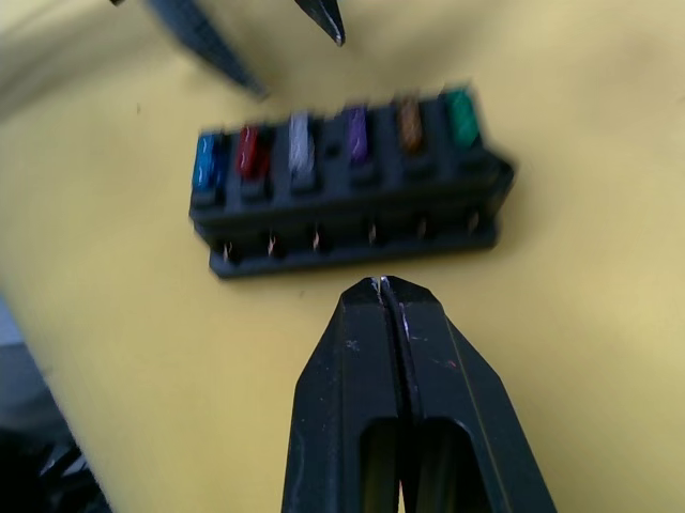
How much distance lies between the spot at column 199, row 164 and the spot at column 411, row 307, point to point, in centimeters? 8.7 centimeters.
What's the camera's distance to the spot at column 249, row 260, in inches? 5.4 inches.
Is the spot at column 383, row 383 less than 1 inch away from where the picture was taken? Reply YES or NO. NO.
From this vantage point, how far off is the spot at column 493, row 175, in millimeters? 114 millimeters.
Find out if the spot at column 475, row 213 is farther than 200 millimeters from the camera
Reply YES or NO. NO.
